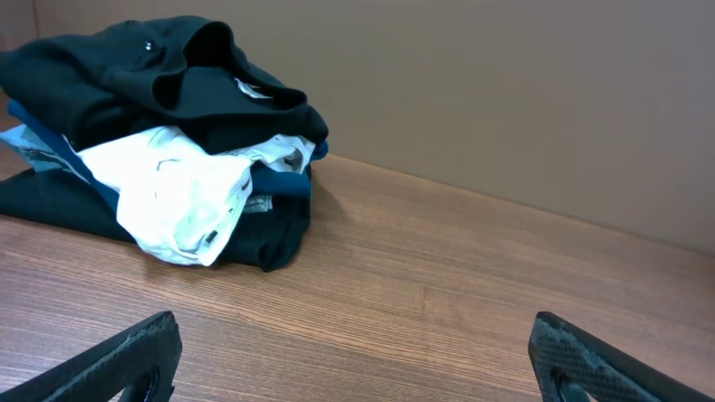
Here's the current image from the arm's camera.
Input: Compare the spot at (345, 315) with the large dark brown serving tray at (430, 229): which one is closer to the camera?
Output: not in view
